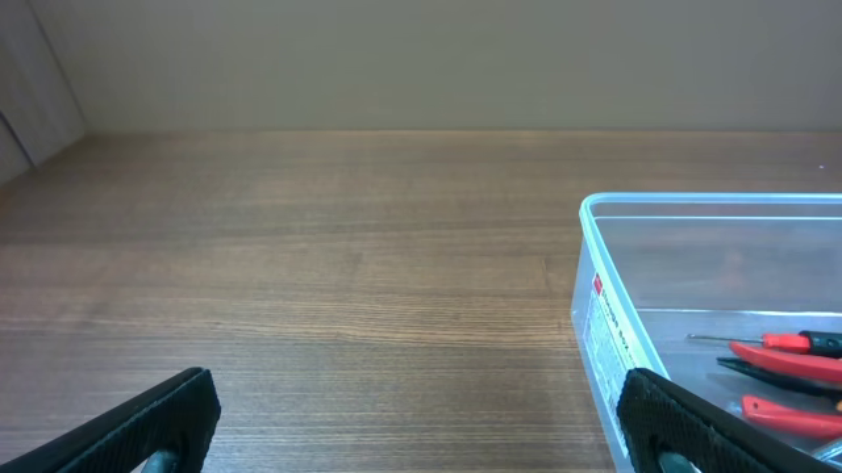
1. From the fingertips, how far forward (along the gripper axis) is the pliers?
Still 12.7 cm.
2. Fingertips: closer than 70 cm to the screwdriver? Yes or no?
Yes
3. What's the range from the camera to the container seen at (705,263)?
It's about 29.6 cm away.
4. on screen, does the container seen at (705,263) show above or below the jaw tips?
In the frame, the container seen at (705,263) is above the jaw tips.
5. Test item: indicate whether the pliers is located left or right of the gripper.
For the pliers, it's right.
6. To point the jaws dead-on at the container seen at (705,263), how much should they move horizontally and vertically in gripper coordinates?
Move 19.9 cm to the right and 7.4 cm down.
